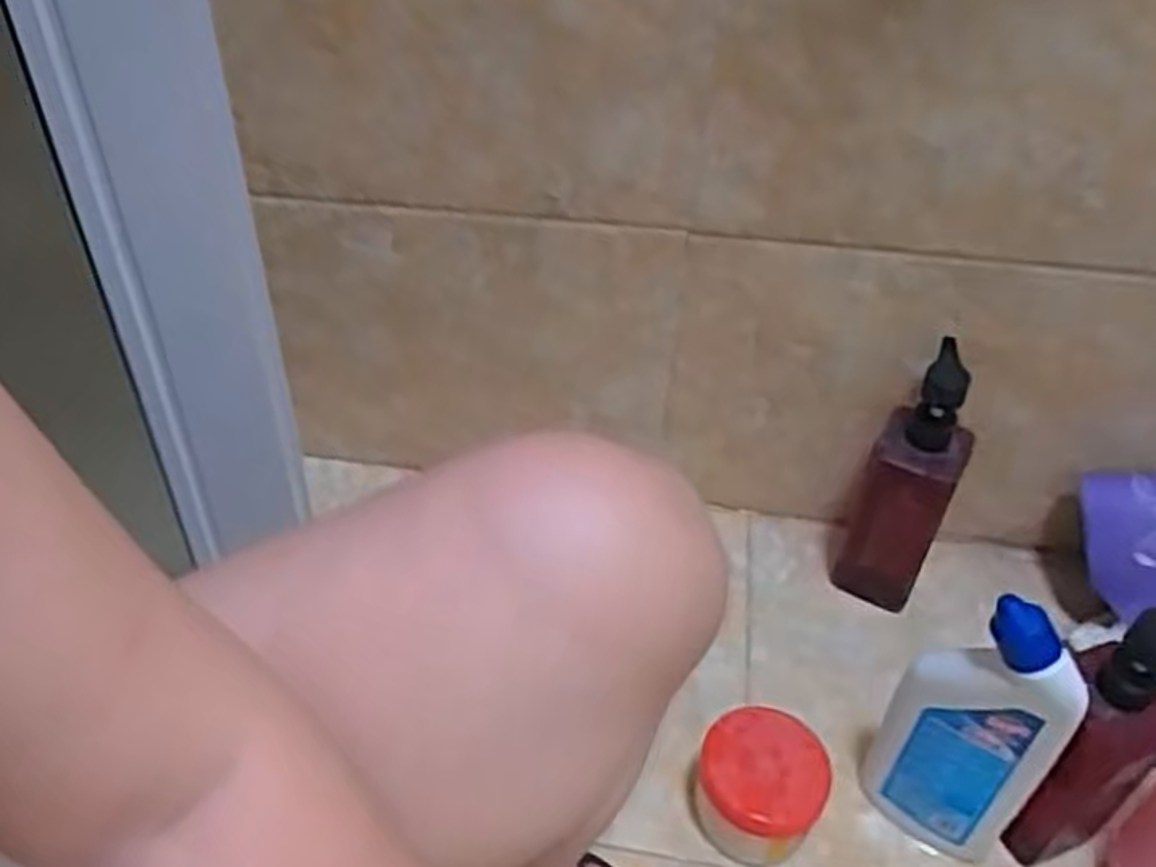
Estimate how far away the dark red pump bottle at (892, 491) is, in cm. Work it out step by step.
Edges: (957, 341), (849, 594)
Real size ~ 17.0 cm
Size in pixels = sqrt((957 - 849)**2 + (594 - 341)**2) = 275 px
Focal length ~ 1080 px
Depth = focal length * real size / size in pixels = 1080 * 17.0 / 275 = 66.8 cm
